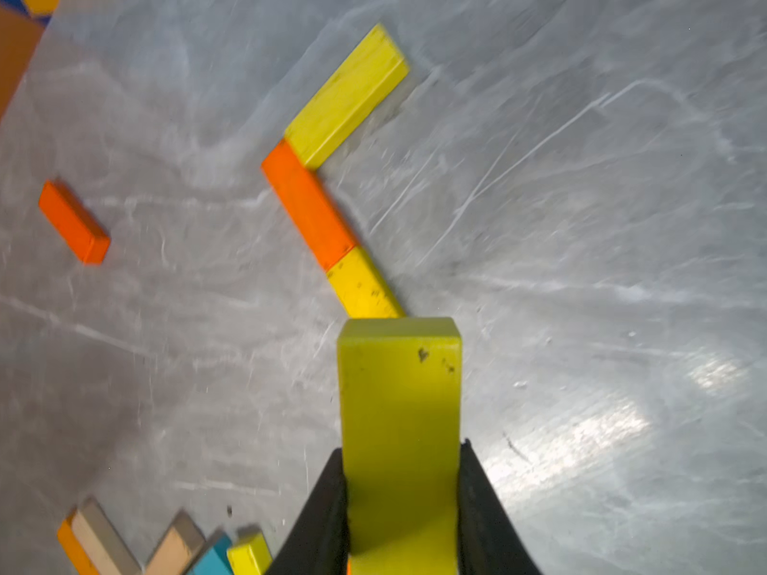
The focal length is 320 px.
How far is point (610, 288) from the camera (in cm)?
18.0
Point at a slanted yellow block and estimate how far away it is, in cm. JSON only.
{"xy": [249, 556], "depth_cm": 26.2}
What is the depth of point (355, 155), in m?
0.224
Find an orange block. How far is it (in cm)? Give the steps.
Position in the image: (74, 222)
Opposite edges: (44, 185), (102, 259)
Span in pixels = √((102 - 44)² + (259 - 185)²) = 94 px
Physical span ≈ 9.3 cm
Depth = focal length · physical span / span in pixels = 320 · 9.3 / 94 = 31.7 cm
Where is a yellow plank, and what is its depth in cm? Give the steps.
Position in the image: (362, 290)
Opposite edges: (342, 305), (383, 279)
Span in pixels = √((383 - 342)² + (305 - 279)²) = 49 px
Physical span ≈ 3.3 cm
Depth = focal length · physical span / span in pixels = 320 · 3.3 / 49 = 21.6 cm
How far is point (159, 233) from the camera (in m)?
0.291
